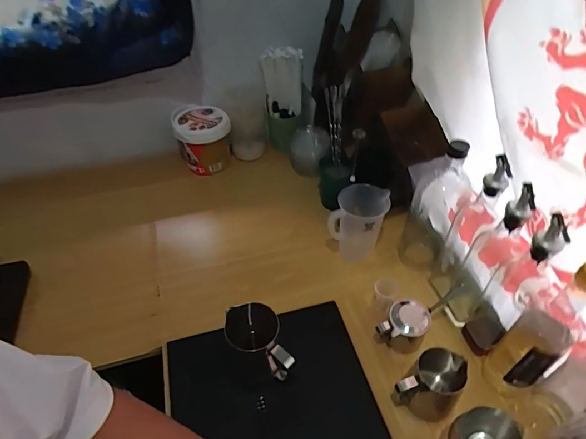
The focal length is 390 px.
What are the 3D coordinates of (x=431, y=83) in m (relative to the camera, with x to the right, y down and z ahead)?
(0.239, -0.235, 0.665)

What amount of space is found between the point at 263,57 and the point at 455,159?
0.496m

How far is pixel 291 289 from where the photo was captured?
2.418 ft

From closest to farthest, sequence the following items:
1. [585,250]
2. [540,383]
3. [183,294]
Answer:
1. [585,250]
2. [540,383]
3. [183,294]

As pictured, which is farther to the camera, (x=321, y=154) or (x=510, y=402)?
(x=321, y=154)

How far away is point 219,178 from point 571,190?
73.0cm

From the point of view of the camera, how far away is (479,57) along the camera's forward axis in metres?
0.608

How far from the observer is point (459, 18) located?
59.4 cm

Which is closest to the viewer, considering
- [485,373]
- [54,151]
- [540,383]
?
[540,383]

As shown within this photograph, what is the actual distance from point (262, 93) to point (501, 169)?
2.138 ft

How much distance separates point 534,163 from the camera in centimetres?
48.6

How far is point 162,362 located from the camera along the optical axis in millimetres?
642

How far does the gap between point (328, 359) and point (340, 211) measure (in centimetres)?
25.5

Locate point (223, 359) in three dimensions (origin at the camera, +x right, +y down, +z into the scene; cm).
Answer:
(-11.6, 23.4, 64.5)

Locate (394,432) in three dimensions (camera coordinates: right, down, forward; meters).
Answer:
(0.149, 0.313, 0.566)

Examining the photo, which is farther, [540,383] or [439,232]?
[439,232]

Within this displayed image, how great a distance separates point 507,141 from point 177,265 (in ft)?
1.991

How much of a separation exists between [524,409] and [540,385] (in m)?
0.046

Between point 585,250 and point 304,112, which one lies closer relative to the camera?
point 585,250

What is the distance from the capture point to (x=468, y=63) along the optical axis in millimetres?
618

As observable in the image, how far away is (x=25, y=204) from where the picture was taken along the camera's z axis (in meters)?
0.871

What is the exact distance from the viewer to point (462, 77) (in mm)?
633

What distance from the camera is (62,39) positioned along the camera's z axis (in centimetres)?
77.2
